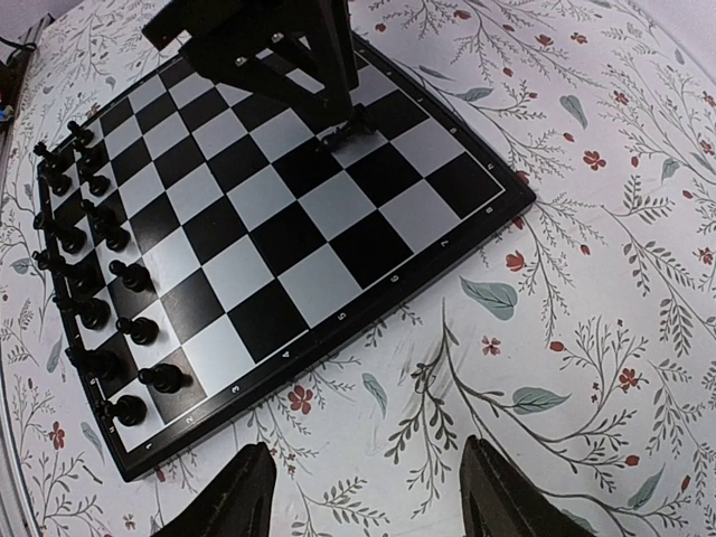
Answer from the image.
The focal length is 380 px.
I want to know how far point [534, 335] is from the camera. Give it in cm. Just the number. 18.6
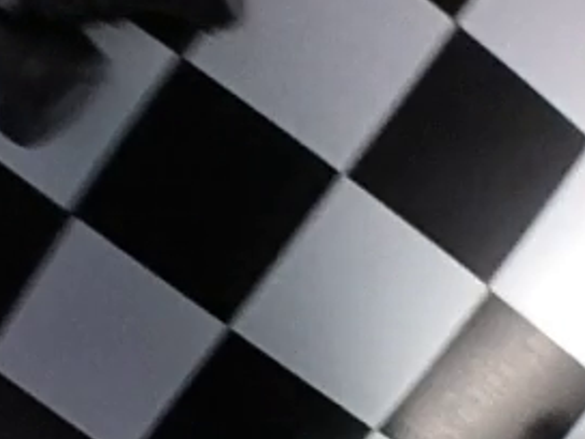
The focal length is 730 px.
I want to know how far point [22, 246] is from the camera. Give it in cm. Just the number. 11.8
